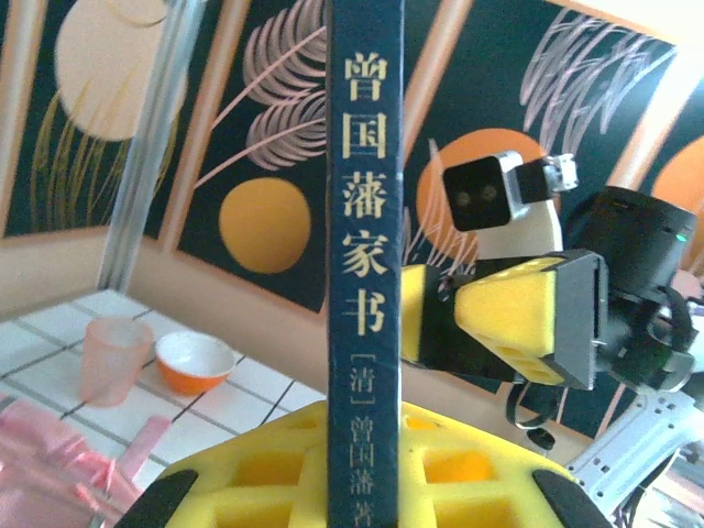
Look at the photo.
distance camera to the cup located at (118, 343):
55 cm
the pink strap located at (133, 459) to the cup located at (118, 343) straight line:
14 cm
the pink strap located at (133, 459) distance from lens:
49 cm
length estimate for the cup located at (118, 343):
11 cm
